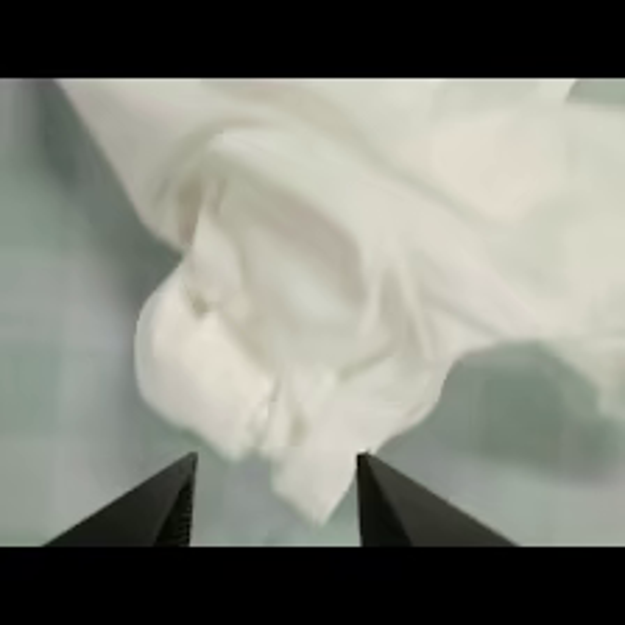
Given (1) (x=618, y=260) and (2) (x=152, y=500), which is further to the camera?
(1) (x=618, y=260)

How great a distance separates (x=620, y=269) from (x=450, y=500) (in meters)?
0.139

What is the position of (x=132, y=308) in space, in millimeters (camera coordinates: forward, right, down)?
(303, -66, -18)

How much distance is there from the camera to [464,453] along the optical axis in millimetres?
314

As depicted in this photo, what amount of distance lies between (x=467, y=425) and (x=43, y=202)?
230mm

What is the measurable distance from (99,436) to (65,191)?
0.382 feet

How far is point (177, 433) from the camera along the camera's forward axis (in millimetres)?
302

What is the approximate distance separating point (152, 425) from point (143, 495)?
147 mm

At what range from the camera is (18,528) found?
0.296 metres

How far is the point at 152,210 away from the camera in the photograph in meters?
0.282

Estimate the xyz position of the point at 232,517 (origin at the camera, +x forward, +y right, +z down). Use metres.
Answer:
(0.302, -0.018, 0.080)

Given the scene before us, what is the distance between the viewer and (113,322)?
0.993 ft

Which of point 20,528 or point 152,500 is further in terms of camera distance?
point 20,528

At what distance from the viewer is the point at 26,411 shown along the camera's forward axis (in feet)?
0.979

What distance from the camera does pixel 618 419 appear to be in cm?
31.7

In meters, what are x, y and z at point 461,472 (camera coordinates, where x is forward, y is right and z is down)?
(0.313, 0.093, 0.062)

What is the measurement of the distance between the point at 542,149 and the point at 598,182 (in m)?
0.032

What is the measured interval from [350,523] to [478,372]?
9.7 cm

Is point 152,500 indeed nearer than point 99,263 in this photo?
Yes

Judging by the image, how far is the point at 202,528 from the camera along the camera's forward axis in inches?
11.86

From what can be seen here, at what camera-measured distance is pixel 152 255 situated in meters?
0.304
